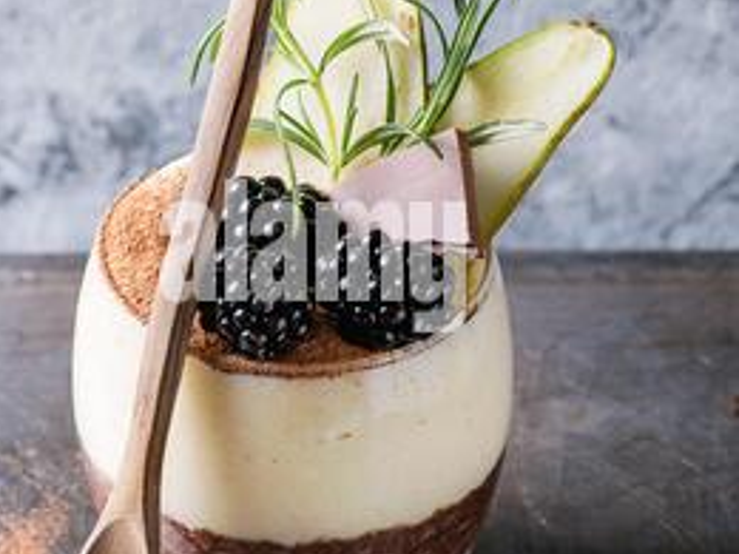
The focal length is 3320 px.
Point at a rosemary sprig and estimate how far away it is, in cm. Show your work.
Pixel: (385, 35)
Edges: (194, 52), (541, 126)
Apparent span = sqrt((541 - 194)^2 + (126 - 52)^2) = 355 px
Physical span: about 6.8 cm
Distance from the camera = focal length * physical span / apparent span = 3320 * 6.8 / 355 = 63.6 cm
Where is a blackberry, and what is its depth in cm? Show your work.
Pixel: (257, 271)
Edges: (257, 356), (260, 180)
Apparent span = sqrt((260 - 257)^2 + (356 - 180)^2) = 176 px
Physical span: about 3.2 cm
Distance from the camera = focal length * physical span / apparent span = 3320 * 3.2 / 176 = 60.4 cm
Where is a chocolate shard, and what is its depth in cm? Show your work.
Pixel: (416, 194)
Edges: (333, 197), (473, 194)
Apparent span = sqrt((473 - 333)^2 + (197 - 194)^2) = 140 px
Physical span: about 2.6 cm
Distance from the camera = focal length * physical span / apparent span = 3320 * 2.6 / 140 = 61.7 cm
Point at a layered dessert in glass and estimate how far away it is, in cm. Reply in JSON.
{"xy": [356, 365], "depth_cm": 61.4}
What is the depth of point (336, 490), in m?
0.62
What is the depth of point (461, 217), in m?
0.61
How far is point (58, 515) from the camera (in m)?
0.71
